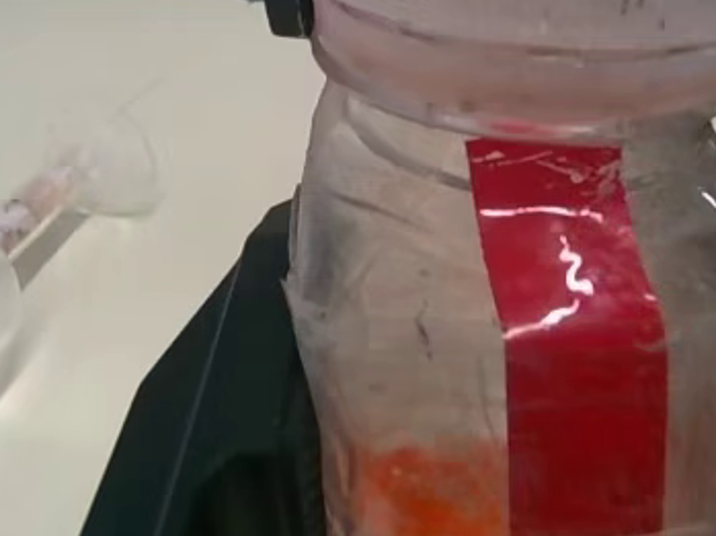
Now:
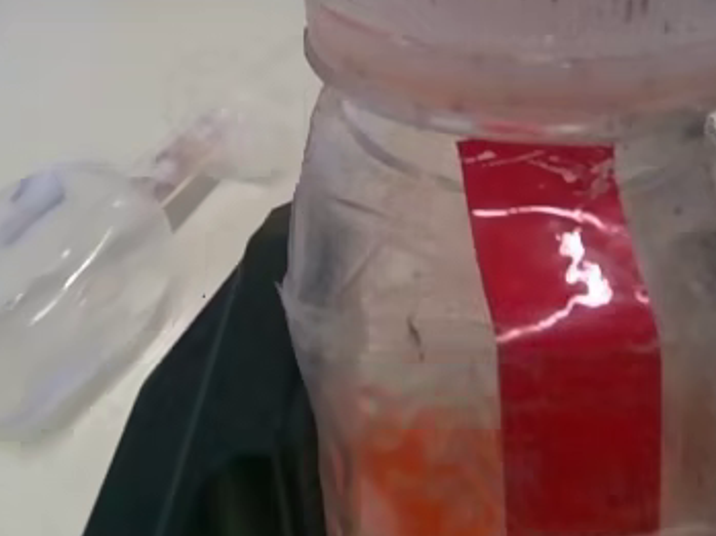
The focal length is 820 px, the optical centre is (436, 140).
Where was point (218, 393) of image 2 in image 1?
on the gripper
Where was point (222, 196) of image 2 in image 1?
[89, 233]
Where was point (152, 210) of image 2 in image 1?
out of view
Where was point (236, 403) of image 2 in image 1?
on the gripper
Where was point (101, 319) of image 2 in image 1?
out of view
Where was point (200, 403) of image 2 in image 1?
on the gripper
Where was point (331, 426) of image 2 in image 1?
on the gripper
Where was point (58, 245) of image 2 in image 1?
out of view
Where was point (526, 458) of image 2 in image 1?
on the gripper
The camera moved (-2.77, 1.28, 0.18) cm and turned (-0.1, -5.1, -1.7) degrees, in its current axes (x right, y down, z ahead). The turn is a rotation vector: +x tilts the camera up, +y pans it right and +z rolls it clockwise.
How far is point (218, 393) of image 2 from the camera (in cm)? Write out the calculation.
Match in image 1: it moves with the camera, so can't triangulate
Estimated depth ≈ 6.3 cm
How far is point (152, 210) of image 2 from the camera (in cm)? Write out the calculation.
Match in image 1: out of view, so can't triangulate
Estimated depth ≈ 30.0 cm
